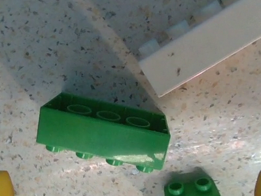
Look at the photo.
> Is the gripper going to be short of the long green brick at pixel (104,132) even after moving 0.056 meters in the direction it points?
no
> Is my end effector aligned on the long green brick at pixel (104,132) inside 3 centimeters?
yes
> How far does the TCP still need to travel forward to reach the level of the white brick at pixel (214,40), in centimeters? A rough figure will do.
4 centimeters
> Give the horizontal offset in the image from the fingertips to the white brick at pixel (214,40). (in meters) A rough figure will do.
right by 0.03 meters
